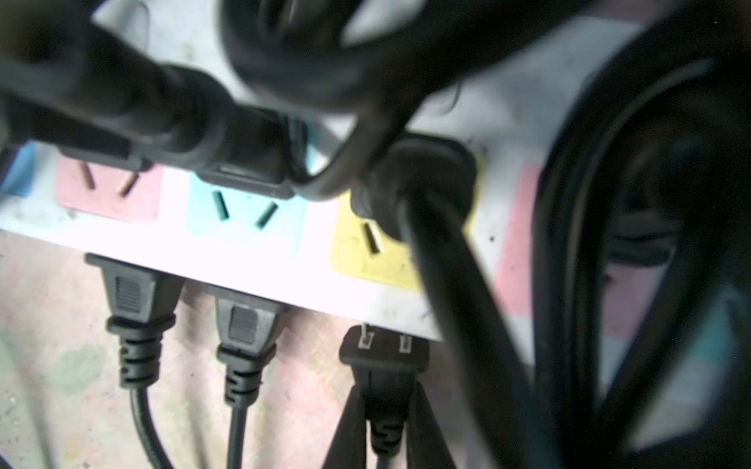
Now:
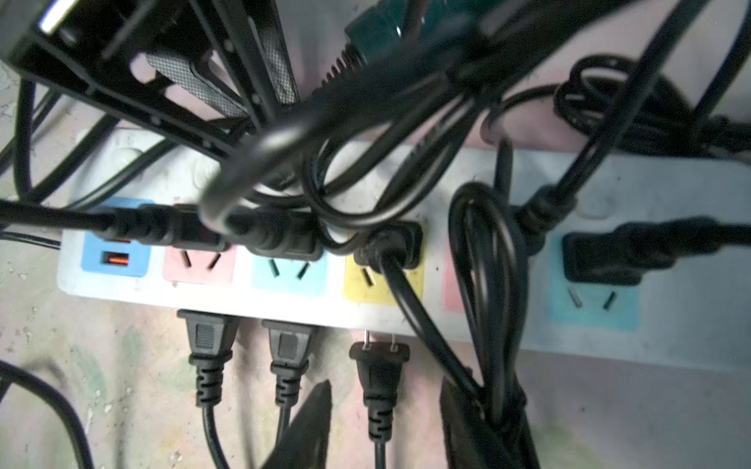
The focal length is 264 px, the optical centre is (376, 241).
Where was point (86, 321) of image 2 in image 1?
out of view
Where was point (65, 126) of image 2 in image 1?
out of view
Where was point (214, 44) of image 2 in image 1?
out of view
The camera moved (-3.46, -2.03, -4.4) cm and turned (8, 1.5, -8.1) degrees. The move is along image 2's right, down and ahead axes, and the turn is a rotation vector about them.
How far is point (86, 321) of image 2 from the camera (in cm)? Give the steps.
Match in image 1: out of view, so can't triangulate
Depth by eye ≈ 16.1 cm
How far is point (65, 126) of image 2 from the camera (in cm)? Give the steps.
Match in image 1: out of view, so can't triangulate
Depth by eye ≈ 17.3 cm
